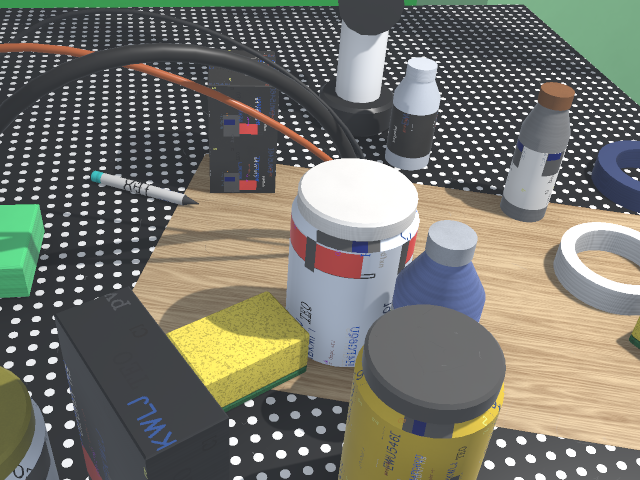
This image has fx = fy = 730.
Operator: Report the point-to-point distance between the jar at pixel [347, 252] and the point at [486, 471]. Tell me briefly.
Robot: About 17.4 cm, straight-line.
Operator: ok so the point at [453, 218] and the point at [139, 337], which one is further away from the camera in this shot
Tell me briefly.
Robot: The point at [453, 218] sits farther back.
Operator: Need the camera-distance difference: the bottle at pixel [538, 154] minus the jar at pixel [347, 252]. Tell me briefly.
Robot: By about 19.5 cm.
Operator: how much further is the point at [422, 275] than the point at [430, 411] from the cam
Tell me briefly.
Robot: by 9.6 cm
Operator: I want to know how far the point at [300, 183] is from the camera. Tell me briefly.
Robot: It's 49.7 cm away.
